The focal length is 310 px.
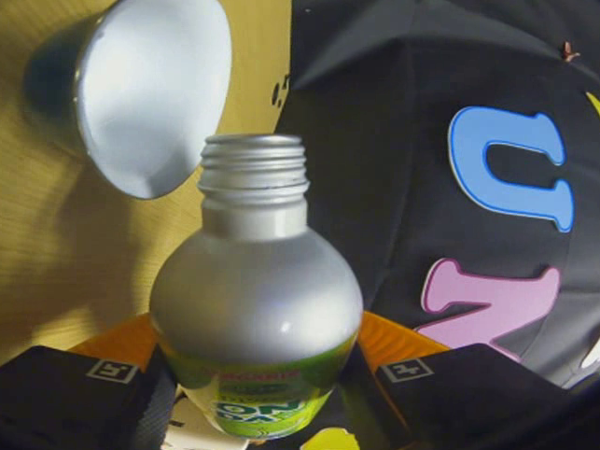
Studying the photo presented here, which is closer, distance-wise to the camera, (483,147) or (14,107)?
(14,107)

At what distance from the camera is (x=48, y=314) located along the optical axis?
9.1 centimetres

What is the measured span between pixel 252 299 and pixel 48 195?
0.290 feet

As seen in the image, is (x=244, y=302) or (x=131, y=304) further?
(x=131, y=304)

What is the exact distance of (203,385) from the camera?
83 mm

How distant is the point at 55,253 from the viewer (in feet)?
0.304

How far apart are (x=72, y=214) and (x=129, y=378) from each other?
0.267 ft

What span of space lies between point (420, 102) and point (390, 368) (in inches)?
21.79

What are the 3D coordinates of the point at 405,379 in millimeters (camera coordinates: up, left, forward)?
(-53, -33, 74)

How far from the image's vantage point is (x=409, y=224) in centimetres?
46.1

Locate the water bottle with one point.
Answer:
(256, 299)

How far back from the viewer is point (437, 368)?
7.7 cm

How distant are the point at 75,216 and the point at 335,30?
57.8 cm

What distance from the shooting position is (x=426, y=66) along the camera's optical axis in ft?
1.489

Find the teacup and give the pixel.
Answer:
(144, 84)

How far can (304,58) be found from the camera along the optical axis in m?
0.497

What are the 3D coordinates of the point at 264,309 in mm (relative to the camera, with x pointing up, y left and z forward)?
(-25, 9, 75)

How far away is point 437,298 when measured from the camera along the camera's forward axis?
432 mm

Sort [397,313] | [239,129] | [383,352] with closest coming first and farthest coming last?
[383,352]
[239,129]
[397,313]
